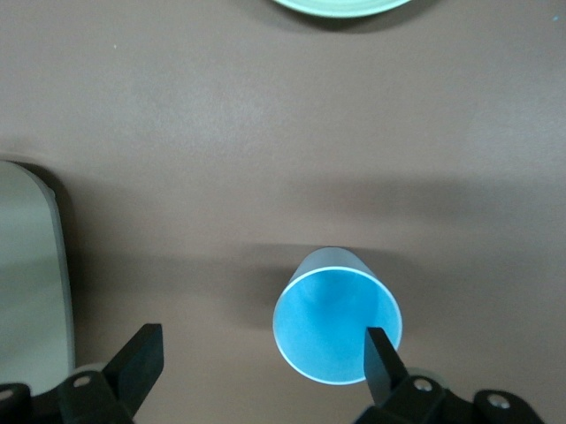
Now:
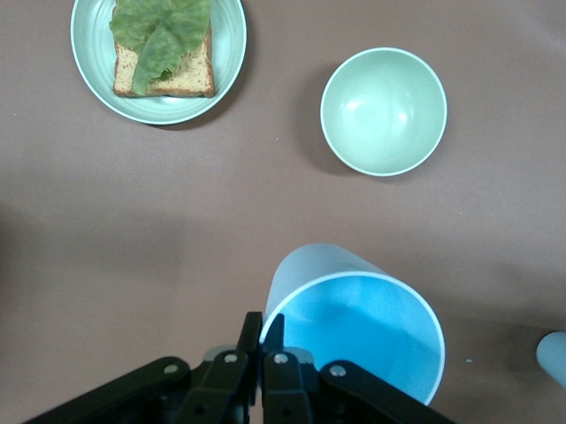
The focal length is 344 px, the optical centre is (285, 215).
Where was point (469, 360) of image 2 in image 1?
out of view
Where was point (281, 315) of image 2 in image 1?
on the gripper
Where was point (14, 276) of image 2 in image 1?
[146, 289]
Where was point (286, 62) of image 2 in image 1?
out of view
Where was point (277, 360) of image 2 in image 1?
on the gripper
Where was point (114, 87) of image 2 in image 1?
out of view
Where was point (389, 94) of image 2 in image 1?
out of view
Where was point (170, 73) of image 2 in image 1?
out of view
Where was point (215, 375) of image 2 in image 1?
on the gripper
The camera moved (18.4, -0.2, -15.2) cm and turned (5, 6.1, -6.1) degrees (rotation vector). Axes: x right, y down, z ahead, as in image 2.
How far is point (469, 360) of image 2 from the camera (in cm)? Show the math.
Same point in image 1: out of view, so can't triangulate
Depth ≈ 44.3 cm
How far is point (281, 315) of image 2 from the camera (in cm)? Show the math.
Same point in image 1: it moves with the camera, so can't triangulate
Depth ≈ 15.9 cm
